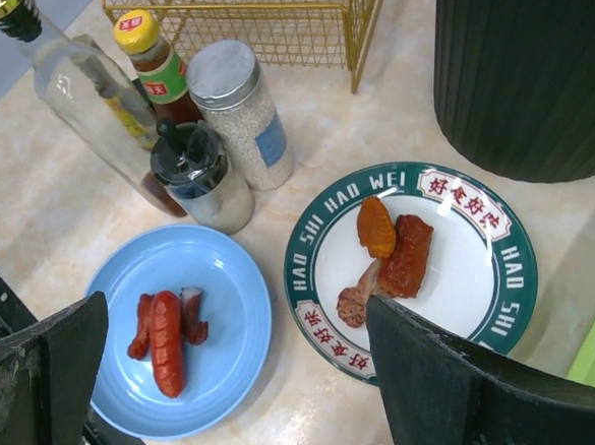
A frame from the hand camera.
Prompt: If the silver-lidded jar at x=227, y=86 were nudged slightly to the right from the camera's view, would the silver-lidded jar and the gold cap at x=137, y=27 end up closer together or further apart? Format: JSON
Response: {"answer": "further apart"}

Prompt: If a finger tracing straight across the picture must touch the silver-lidded jar before the gold cap at x=137, y=27, does it start from the left or right? Format: JSON
Response: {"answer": "right"}

